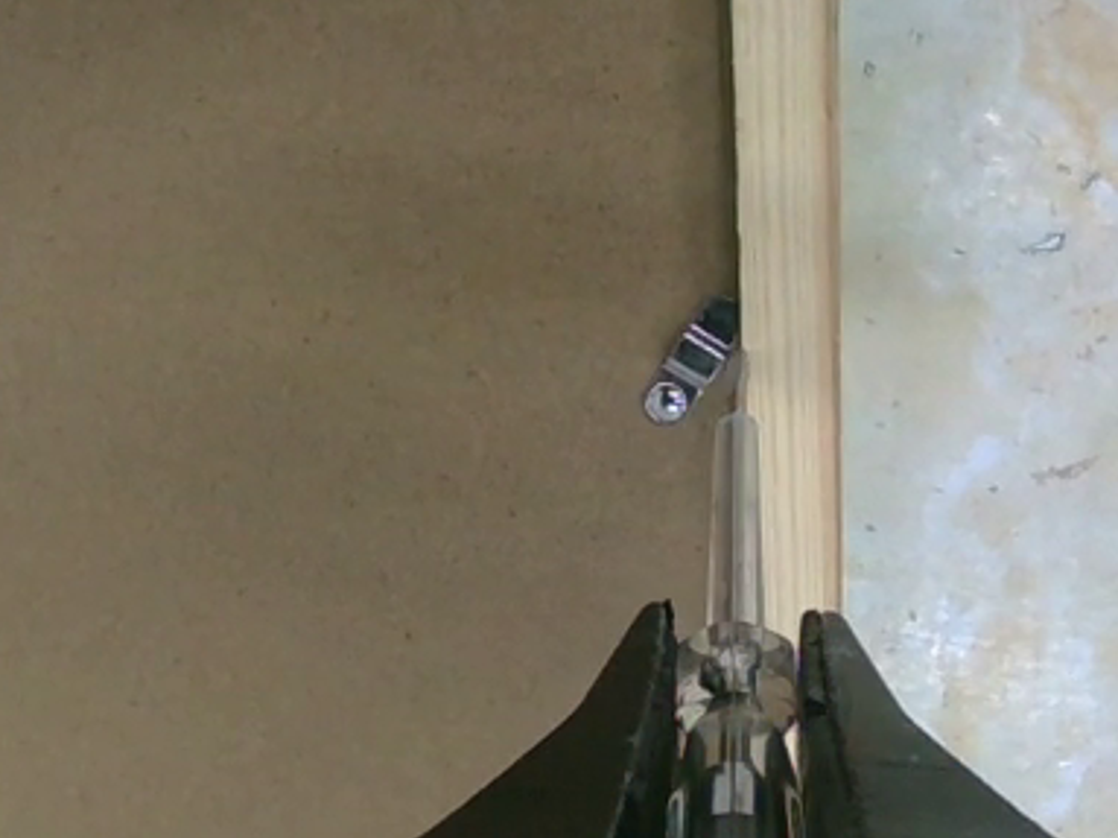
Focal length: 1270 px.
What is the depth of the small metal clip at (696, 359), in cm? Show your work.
Real size ≈ 2.3 cm
Edges: (655, 422), (735, 303)
Size in pixels = √((735 - 655)² + (422 - 303)²) = 143 px
Distance = focal length × real size / size in pixels = 1270 × 2.3 / 143 = 20.4 cm
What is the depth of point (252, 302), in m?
0.20
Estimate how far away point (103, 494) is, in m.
0.21
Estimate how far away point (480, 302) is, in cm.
20.0
